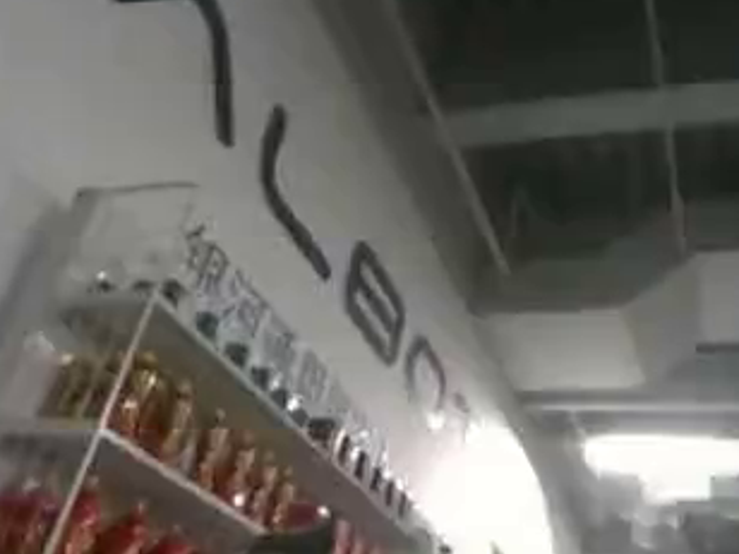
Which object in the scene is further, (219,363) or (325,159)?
(325,159)

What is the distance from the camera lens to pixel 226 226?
9.474ft

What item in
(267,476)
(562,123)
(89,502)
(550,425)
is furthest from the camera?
(550,425)

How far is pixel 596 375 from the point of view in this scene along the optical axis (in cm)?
574.2

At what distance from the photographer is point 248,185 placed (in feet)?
9.946

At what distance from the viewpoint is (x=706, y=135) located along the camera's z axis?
452.1 centimetres

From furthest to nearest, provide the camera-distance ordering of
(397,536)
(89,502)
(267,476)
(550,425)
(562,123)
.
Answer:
(550,425) > (562,123) > (397,536) > (267,476) > (89,502)

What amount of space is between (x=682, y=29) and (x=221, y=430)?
120.79 inches

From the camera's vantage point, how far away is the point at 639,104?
392.8 centimetres

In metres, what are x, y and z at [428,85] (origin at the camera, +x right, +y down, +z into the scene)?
(0.317, -0.984, 4.200)

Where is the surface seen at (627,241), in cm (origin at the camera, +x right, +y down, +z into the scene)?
(172.2, -24.3, 516.6)

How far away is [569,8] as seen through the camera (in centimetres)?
433.0

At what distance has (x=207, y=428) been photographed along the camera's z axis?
85.13 inches

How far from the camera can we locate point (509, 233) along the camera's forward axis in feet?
17.724

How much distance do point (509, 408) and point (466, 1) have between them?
3054mm

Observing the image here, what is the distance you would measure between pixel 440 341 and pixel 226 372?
9.011ft

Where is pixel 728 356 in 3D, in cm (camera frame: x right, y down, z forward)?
(286.9, 62.3, 601.7)

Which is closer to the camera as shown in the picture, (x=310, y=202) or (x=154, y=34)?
(x=154, y=34)

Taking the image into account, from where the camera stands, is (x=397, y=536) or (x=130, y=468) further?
(x=397, y=536)

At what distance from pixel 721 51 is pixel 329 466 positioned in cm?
273.1

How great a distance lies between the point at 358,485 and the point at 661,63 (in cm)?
254.1

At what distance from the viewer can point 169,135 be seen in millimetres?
2647

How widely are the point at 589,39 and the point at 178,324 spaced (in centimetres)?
304.5
